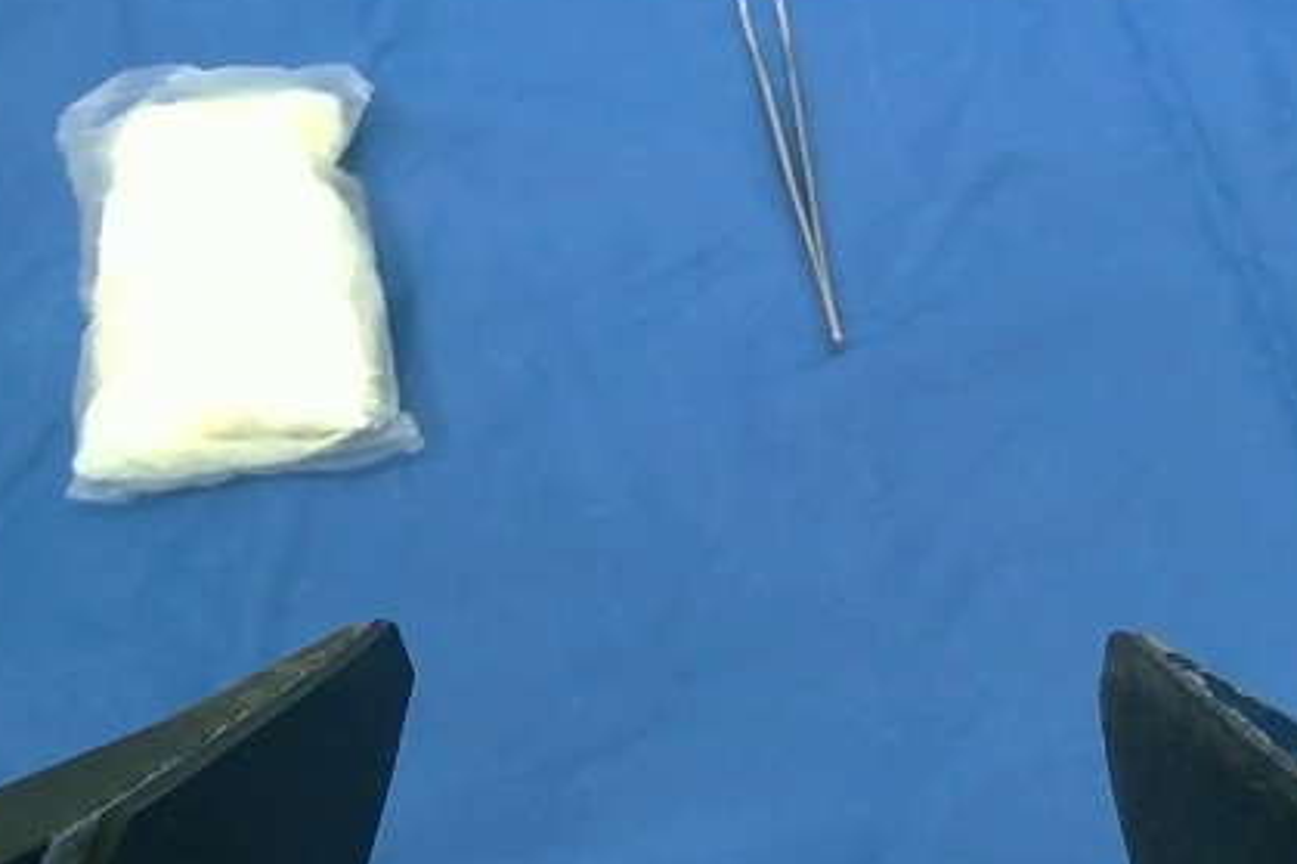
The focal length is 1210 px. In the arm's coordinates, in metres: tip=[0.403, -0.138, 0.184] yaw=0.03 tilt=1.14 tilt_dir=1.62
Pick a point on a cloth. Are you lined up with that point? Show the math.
Cloth: at (1295, 78)
Spot straight below the gripper: (808, 743)
Error right in the image ≈ 0.143 m
Error up in the image ≈ 0.187 m
Image right, in the arm's axes = (cos(yaw), sin(yaw)) = (cos(0.03), sin(0.03)) = (1.000, 0.030)
Image up, in the arm's axes = (-sin(yaw), cos(yaw)) = (-0.030, 1.000)
Move = error right · image right + error up · image up = 0.143 · (1.000, 0.030) + 0.187 · (-0.030, 1.000) = (0.137, 0.191) m
Goal = tip + move = (0.403, -0.138) + (0.137, 0.191) = (0.540, 0.053) m
Length of the move = √(0.137² + 0.191²) = 0.235 m
Lined up (within 0.02 m)? 0.235 ≥ 0.02, so no
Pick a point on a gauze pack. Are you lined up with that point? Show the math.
Gauze pack: at (233, 354)
Spot straight below the gripper: (808, 743)
Error right in the image ≈ -0.146 m
Error up in the image ≈ 0.095 m
Image right, in the arm's axes = (cos(yaw), sin(yaw)) = (cos(0.03), sin(0.03)) = (1.000, 0.030)
Image up, in the arm's axes = (-sin(yaw), cos(yaw)) = (-0.030, 1.000)
Move = error right · image right + error up · image up = -0.146 · (1.000, 0.030) + 0.095 · (-0.030, 1.000) = (-0.149, 0.091) m
Goal = tip + move = (0.403, -0.138) + (-0.149, 0.091) = (0.254, -0.047) m
Length of the move = √((-0.149)² + 0.091²) = 0.175 m
Lined up (within 0.02 m)? 0.175 ≥ 0.02, so no
